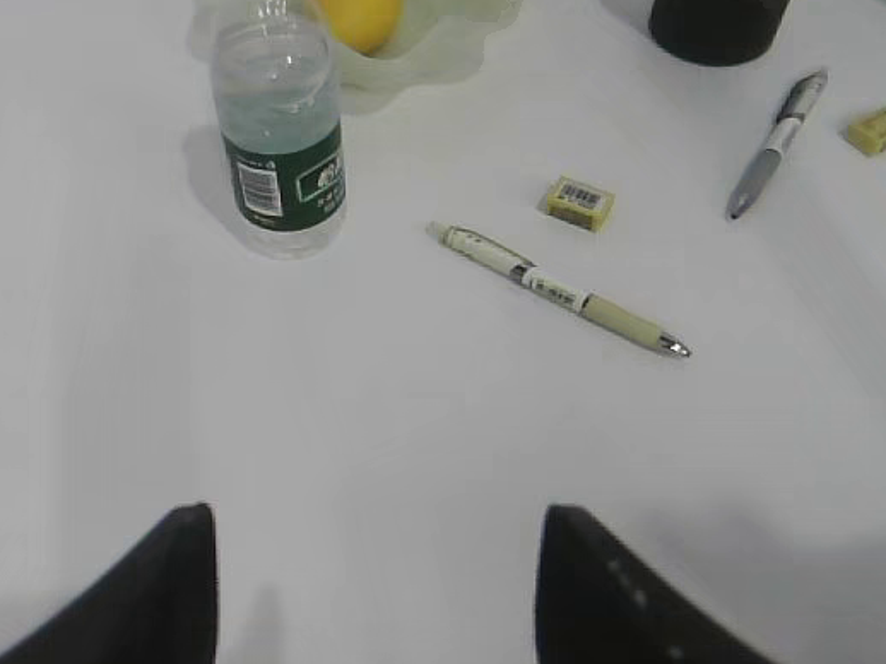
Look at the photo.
What's the approach distance from the fingertips to the yellow eraser at (573, 201)? No need to be exact. Use a full sentence.
Along where the gripper points, the separation between its tips and the yellow eraser at (573, 201) is 35 cm.
Hey, is the hand aimed at the cream-barrelled pen at (464, 242) to within about 3.4 cm? Reply YES or NO.
NO.
In the left-right direction, how far is the bottle at (274, 71) from the fingers? No need to be exact. Use a full sentence.
Taken left-right from the claw, the bottle at (274, 71) is located 4 cm to the left.
Tell me if the tool tip is pointed at the yellow eraser at (573, 201) with no more than 5 cm of miss. Reply YES or NO.
NO.
What is the forward (approach-axis) distance from the jaw tips to the bottle at (274, 71)? No need to be exact. Use a full sentence.
Along where the gripper points, the separation between its tips and the bottle at (274, 71) is 28 cm.
How much farther forward along the tool axis is the cream-barrelled pen at (464, 242) than the fingertips? No need to be exact. Use a full sentence.
Measured along the approach axis, the fingertips are short of the cream-barrelled pen at (464, 242) by 34 cm.
